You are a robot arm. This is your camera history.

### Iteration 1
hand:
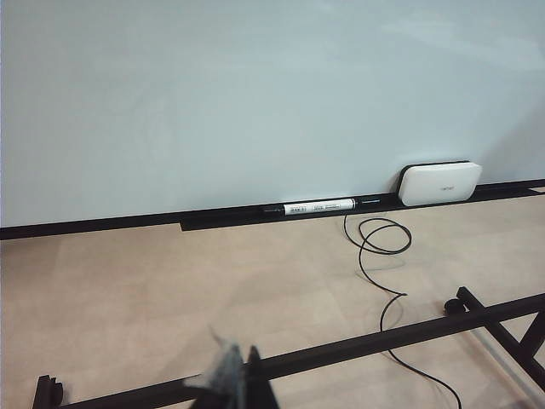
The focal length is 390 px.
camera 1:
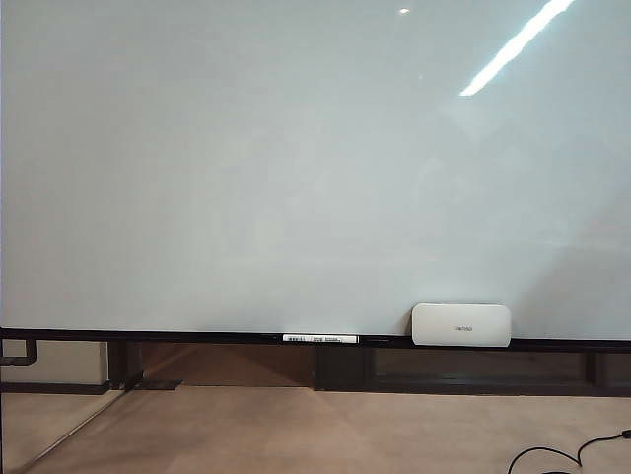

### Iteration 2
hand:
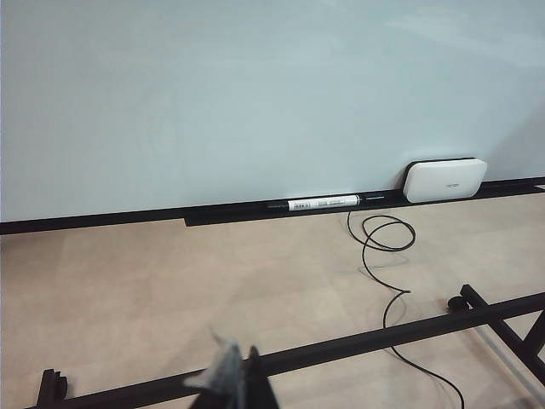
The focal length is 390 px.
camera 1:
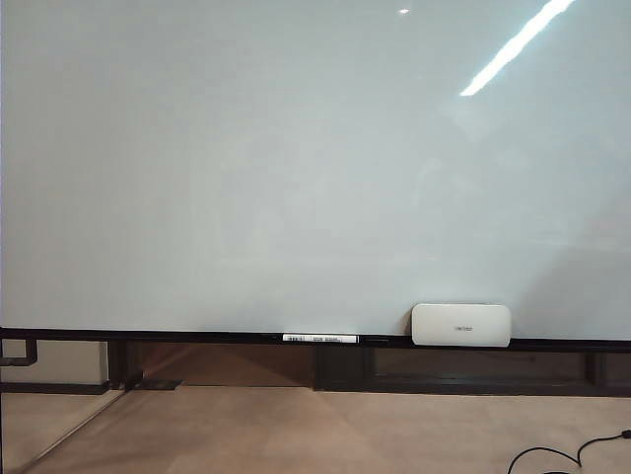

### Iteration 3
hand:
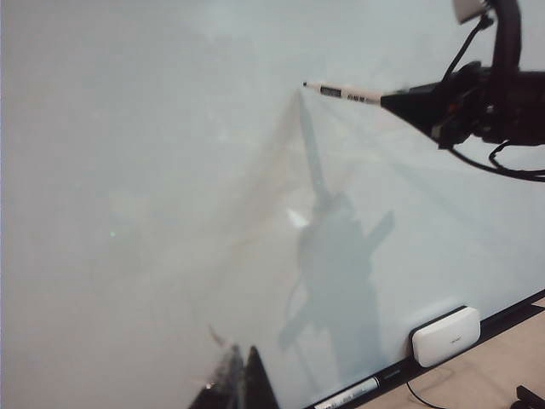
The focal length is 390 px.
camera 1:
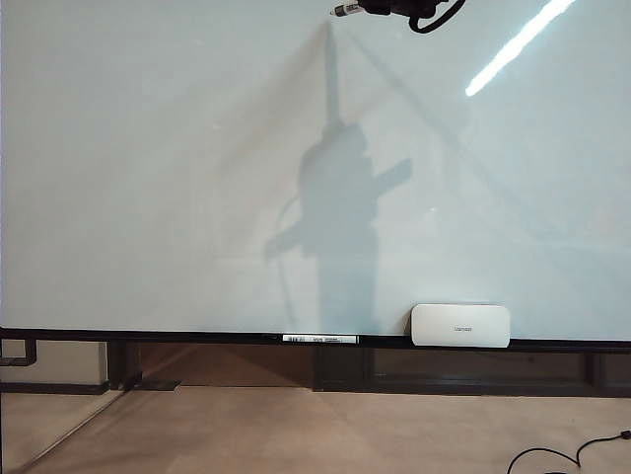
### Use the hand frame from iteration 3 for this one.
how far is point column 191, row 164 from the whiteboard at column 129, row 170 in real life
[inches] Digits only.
2.6

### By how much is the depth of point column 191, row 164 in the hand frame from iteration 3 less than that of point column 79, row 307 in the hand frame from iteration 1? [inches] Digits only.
30.8

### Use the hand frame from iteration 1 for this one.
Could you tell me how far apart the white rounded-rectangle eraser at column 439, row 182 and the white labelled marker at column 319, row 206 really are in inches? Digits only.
7.2

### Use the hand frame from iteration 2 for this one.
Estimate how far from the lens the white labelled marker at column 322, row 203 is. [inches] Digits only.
21.3

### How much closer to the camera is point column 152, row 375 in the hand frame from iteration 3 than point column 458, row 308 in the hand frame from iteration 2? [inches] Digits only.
32.0

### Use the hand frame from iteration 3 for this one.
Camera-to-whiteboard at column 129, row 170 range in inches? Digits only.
16.3

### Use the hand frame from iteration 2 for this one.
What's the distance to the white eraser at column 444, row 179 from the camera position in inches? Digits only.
22.2

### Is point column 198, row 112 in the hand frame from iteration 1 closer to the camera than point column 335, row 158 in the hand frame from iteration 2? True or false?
True

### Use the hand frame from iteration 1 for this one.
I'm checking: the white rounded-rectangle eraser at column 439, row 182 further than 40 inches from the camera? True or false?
False

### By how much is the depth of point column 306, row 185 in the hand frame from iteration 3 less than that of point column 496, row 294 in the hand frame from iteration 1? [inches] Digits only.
36.1

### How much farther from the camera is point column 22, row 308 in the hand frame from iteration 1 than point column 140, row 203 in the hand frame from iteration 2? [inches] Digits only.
28.6

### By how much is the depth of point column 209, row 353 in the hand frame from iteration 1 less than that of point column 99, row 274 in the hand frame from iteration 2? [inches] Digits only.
8.5

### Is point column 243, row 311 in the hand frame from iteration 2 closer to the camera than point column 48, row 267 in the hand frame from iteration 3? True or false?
False

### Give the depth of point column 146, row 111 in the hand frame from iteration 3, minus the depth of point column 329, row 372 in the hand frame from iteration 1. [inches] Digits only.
-26.9

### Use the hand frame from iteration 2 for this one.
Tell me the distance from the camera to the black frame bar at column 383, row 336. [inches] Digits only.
31.3

